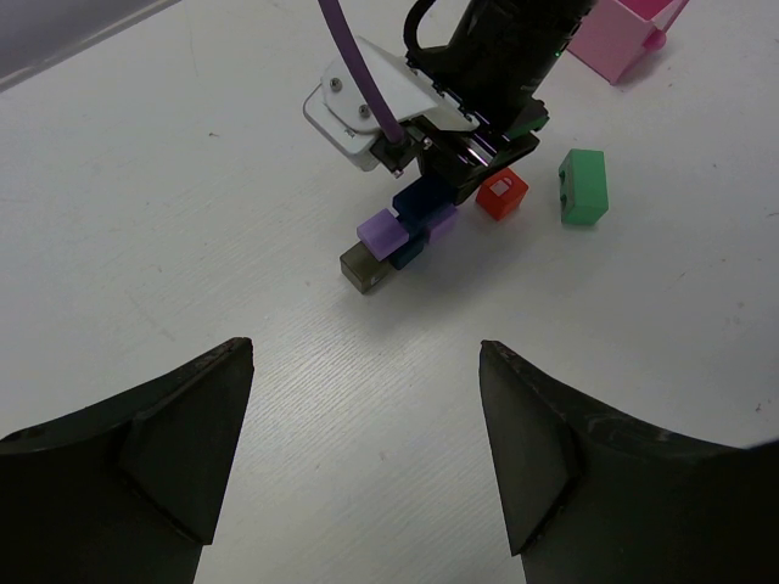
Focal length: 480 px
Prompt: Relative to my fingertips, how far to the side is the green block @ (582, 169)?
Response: Something like 7.0 in right.

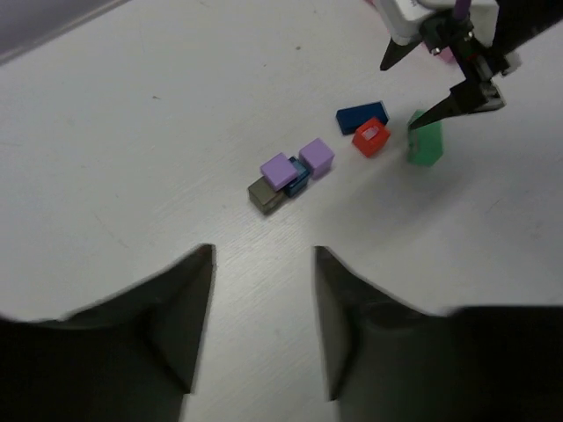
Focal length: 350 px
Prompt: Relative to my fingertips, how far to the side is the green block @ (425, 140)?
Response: Something like 7.1 in right.

